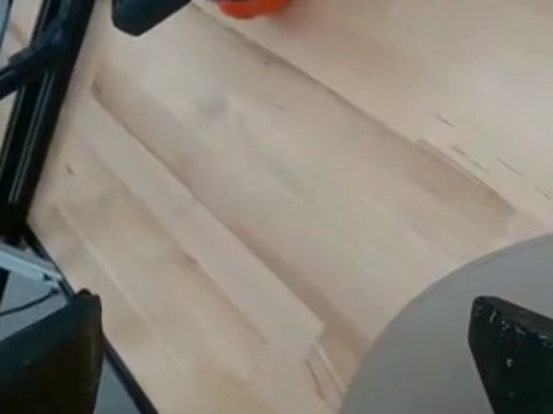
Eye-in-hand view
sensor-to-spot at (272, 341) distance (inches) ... 17.0
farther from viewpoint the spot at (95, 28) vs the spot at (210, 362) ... spot at (95, 28)
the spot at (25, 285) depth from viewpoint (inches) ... 27.3
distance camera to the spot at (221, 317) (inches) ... 18.5
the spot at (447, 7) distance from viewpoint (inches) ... 13.7
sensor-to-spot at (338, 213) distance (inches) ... 15.6
